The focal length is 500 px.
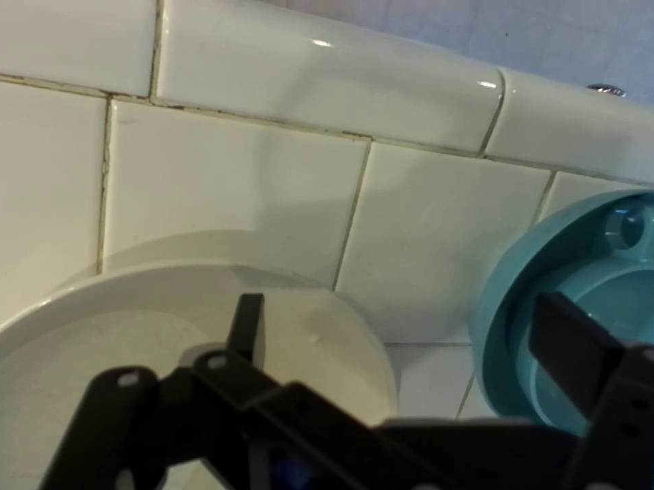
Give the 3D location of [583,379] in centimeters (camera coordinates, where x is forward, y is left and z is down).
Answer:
(13.4, -6.7, 3.5)

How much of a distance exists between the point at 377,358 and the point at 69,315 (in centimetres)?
14.0

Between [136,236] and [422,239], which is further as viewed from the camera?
[422,239]

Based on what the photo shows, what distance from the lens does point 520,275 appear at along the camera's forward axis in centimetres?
26.3

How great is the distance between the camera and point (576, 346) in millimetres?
137

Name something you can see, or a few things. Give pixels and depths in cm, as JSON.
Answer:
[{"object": "blue bowl", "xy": [548, 263], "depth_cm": 26.5}, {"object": "white plate", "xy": [97, 326], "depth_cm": 20.8}, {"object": "cup", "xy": [650, 313], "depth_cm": 27.5}]

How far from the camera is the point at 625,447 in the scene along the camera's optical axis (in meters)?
0.08

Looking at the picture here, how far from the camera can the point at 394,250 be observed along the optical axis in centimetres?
26.0

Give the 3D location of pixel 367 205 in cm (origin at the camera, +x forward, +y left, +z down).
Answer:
(24.3, -1.9, -1.9)

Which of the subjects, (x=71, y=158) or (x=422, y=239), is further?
(x=422, y=239)

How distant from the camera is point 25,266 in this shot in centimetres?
20.0

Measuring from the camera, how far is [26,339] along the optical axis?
191mm

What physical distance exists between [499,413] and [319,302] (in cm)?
12.0

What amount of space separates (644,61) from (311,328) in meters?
1.56

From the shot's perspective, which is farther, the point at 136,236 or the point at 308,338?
the point at 308,338

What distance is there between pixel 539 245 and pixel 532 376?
6.7 centimetres

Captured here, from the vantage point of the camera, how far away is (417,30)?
1.15 meters

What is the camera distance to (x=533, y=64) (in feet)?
4.25
